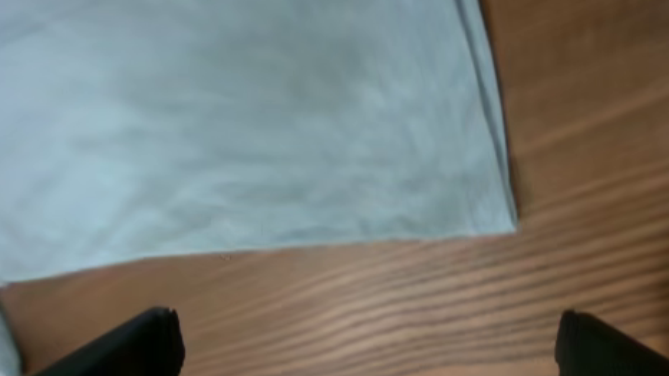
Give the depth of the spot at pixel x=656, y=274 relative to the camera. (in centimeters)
That's 18.0cm.
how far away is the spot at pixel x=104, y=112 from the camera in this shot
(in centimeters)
Estimated at 25.7cm.
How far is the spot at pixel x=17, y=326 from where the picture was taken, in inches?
That's 16.7in.
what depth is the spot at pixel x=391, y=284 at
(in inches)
9.4in.
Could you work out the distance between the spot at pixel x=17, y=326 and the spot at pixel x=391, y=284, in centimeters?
Around 35.9cm.
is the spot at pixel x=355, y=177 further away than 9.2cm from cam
Yes.
